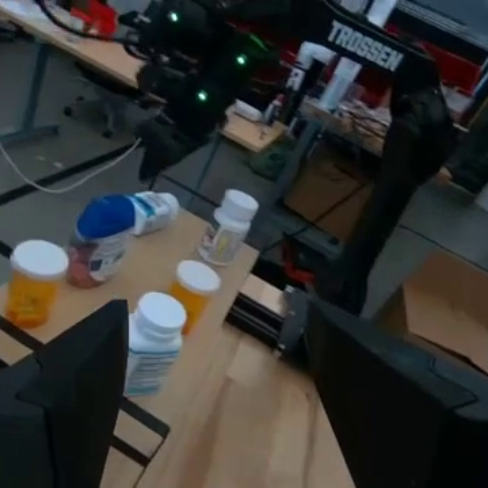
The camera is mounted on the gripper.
Operator: how far left-right is the white bottle near (159, 317) relative to the hand
(in cm) Just the number. Positive means left.
Robot: 3.0
Operator: From the tips of the fingers, how far forward along the approach axis is the white bottle near (159, 317)? (in cm) Just the number.
Robot: 19.6
